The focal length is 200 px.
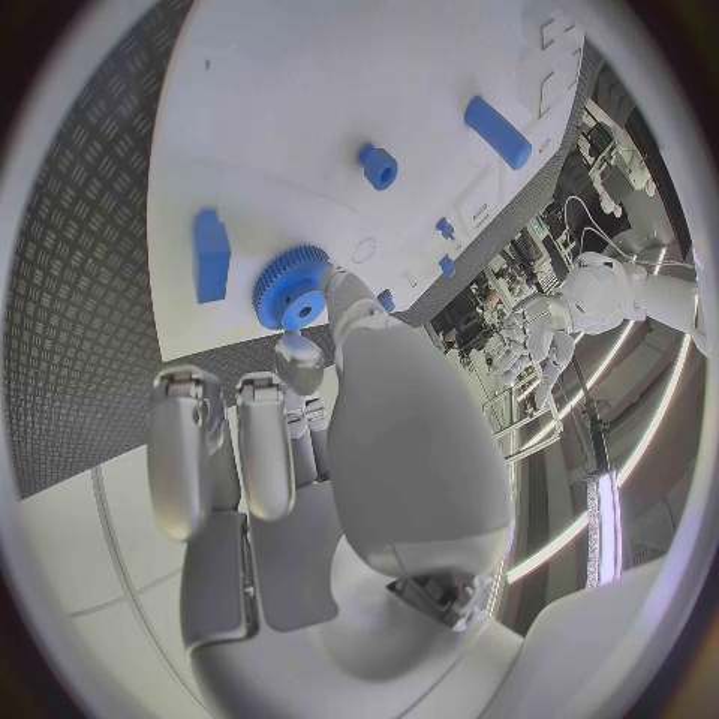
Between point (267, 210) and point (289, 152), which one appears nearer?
point (289, 152)

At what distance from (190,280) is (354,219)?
10.3 cm

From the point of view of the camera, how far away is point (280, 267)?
11.0 centimetres

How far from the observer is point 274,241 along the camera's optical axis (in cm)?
10.2

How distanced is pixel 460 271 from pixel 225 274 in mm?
484

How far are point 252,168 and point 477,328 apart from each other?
1.956 m

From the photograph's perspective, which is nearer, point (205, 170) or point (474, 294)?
point (205, 170)

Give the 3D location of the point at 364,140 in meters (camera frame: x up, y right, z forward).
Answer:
(0.085, 0.006, 0.076)

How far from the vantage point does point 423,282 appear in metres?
0.315

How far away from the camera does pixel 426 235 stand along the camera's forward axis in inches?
7.77

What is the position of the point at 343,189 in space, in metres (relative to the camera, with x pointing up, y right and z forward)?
(0.074, -0.005, 0.096)

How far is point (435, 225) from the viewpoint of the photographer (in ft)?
0.621

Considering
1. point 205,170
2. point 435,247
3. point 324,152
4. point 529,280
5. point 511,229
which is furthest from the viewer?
point 529,280

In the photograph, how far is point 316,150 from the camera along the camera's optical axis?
2.70 inches

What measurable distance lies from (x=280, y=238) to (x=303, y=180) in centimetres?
3.3

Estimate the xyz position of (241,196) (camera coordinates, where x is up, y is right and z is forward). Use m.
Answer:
(0.057, -0.048, 0.069)

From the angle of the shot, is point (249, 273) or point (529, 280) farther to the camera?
point (529, 280)

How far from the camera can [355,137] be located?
7.2 cm

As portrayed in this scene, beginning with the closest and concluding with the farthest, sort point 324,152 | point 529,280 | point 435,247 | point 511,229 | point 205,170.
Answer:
point 205,170
point 324,152
point 435,247
point 511,229
point 529,280

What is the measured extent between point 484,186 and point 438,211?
7.2cm

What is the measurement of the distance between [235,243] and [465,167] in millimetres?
184

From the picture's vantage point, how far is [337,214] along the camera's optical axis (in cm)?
11.4

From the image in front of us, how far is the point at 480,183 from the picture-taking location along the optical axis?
0.515ft
